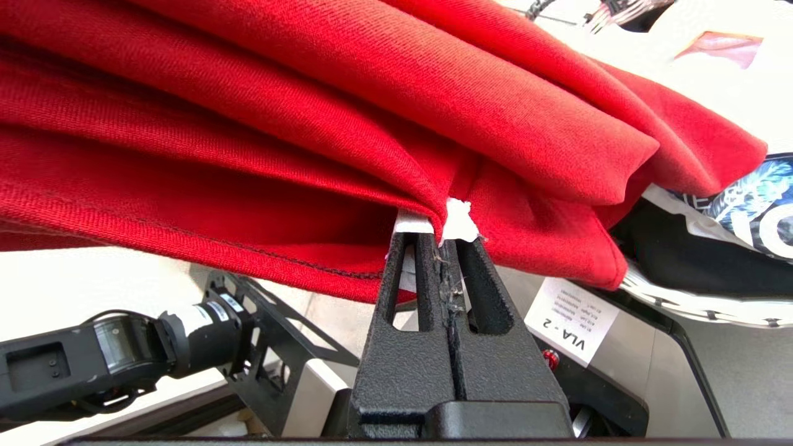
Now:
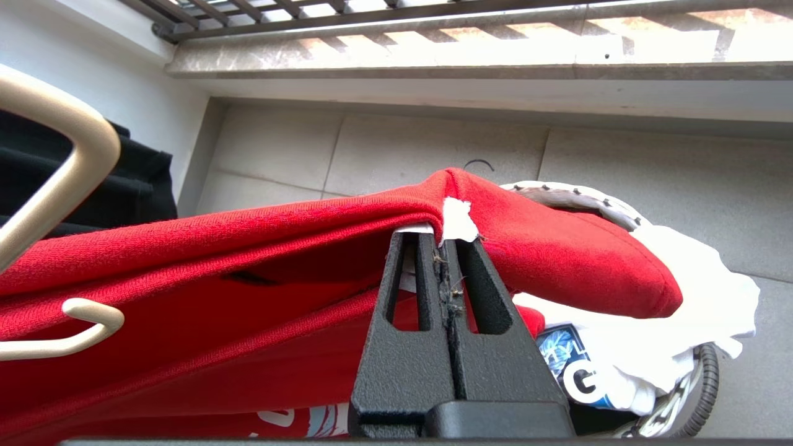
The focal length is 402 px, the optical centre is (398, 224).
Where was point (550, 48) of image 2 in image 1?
out of view
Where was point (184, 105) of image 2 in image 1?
out of view
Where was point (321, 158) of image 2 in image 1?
out of view
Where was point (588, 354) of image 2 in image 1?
out of view
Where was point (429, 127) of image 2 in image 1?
out of view
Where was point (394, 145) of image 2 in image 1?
out of view
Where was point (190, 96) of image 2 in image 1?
out of view
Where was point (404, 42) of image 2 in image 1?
out of view
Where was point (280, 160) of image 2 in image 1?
out of view
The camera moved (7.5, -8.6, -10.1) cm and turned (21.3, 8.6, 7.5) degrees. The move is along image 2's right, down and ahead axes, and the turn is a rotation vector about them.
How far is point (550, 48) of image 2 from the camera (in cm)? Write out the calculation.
In image 1: out of view, so can't triangulate
Depth by eye ≈ 63.8 cm
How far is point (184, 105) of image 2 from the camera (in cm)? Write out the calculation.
In image 1: out of view, so can't triangulate
Depth by eye ≈ 138.7 cm
